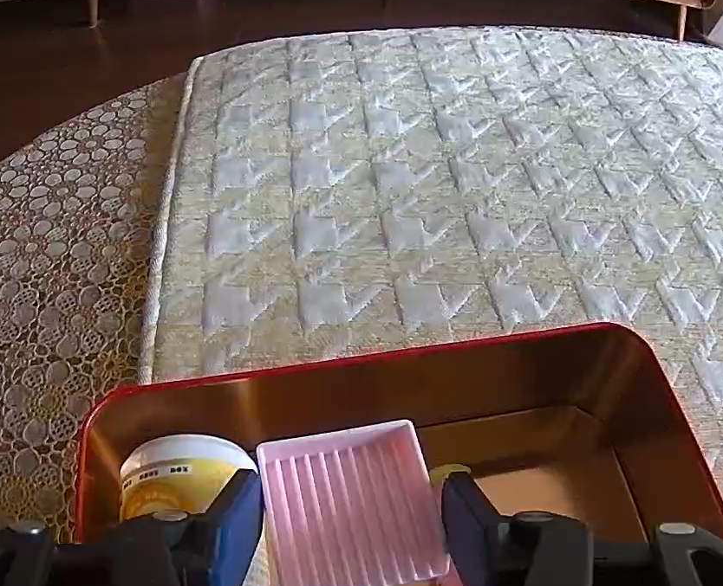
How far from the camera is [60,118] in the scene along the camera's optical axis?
1.270 m

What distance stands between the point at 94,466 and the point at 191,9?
5.505ft

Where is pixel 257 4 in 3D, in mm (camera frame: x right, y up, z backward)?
(-273, 768, -1589)

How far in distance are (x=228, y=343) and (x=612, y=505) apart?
171 millimetres

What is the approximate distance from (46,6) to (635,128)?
1838mm

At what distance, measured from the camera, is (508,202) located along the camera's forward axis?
339 mm

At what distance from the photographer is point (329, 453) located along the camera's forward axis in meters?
0.152

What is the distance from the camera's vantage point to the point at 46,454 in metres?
0.242

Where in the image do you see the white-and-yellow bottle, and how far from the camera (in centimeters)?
(178, 473), 17.7 centimeters

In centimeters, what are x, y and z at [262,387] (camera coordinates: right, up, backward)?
(-3.0, -2.9, -19.5)

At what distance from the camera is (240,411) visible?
0.202m

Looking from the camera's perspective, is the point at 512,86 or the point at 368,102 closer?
the point at 368,102

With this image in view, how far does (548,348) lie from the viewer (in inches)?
8.15

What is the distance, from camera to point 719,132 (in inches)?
15.72

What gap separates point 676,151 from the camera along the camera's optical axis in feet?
1.243

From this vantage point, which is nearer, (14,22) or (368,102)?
(368,102)

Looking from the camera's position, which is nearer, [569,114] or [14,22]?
[569,114]

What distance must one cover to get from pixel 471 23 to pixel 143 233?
1.392 m
